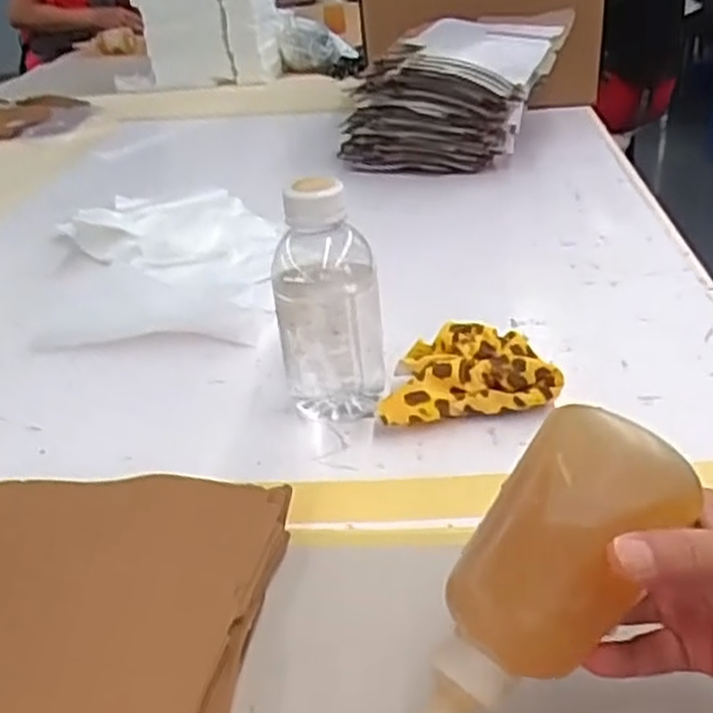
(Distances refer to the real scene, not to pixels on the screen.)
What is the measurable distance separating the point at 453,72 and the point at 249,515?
72.0 centimetres

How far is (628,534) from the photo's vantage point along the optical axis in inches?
10.81

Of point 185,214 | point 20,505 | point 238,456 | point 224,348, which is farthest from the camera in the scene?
point 185,214

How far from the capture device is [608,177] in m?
0.973

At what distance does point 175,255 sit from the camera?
81.9 centimetres

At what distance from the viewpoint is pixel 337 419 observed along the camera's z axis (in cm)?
55.9

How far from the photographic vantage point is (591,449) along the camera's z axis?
287 mm

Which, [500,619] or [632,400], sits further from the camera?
[632,400]

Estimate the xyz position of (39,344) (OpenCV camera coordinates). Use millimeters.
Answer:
(-273, -10, 689)

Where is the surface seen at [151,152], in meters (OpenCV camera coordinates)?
(-0.352, -0.349, 1.391)

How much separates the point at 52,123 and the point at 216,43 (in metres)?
0.481

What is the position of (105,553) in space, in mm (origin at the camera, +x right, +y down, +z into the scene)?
(-137, 107, 429)

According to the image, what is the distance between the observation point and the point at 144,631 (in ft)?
1.242

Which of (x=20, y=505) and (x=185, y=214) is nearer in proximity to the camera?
(x=20, y=505)

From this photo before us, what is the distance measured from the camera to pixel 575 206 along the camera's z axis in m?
0.898

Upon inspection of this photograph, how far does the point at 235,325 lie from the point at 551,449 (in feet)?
1.405

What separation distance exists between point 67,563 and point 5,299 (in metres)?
0.419

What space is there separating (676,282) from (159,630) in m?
0.533

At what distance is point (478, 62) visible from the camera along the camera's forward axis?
39.67 inches

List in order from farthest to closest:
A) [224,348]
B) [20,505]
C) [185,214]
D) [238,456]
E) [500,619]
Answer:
1. [185,214]
2. [224,348]
3. [238,456]
4. [20,505]
5. [500,619]

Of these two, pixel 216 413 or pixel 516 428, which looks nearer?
pixel 516 428

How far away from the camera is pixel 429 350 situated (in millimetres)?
565

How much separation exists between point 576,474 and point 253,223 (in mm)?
704
